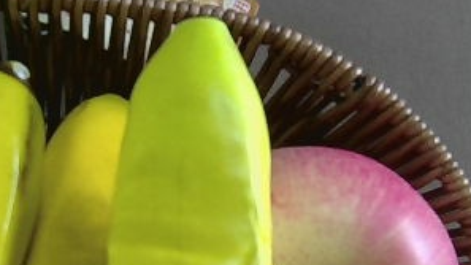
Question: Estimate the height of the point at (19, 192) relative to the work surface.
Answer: around 96 mm

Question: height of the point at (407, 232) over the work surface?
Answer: around 82 mm

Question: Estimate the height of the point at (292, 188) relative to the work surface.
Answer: around 81 mm

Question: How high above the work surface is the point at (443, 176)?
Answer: around 44 mm

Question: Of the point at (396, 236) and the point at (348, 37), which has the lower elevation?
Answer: the point at (348, 37)

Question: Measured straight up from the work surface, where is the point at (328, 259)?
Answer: around 85 mm

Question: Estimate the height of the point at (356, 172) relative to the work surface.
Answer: around 77 mm

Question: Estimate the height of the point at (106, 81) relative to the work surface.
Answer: around 25 mm

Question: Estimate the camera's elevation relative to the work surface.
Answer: around 255 mm

